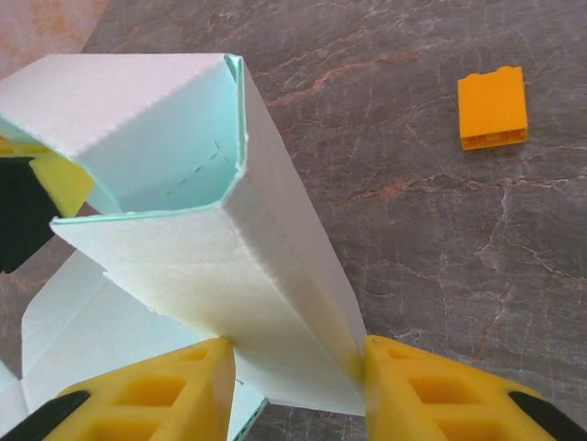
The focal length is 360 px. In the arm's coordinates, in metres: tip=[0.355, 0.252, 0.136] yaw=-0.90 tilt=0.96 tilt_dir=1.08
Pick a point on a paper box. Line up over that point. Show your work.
Paper box: at (211, 266)
Where the gripper would land: (298, 352)
Offset right in the picture ≈ 0.004 m
Offset up in the picture ≈ 0.013 m
Picture right, in the arm's axes = (cos(yaw), sin(yaw)) = (cos(-0.90), sin(-0.90)) = (0.622, -0.783)
Picture up, in the arm's axes = (-sin(yaw), cos(yaw)) = (0.783, 0.622)
Move = offset right * picture right + offset up * picture up = 0.004 * (0.622, -0.783) + 0.013 * (0.783, 0.622) = (0.013, 0.005) m
Target = tip + move = (0.355, 0.252) + (0.013, 0.005) = (0.368, 0.257) m
Length of the move = sqrt(0.013^2 + 0.005^2) = 0.014 m
Already lined up (within 0.02 m)? 0.014 < 0.02, so yes
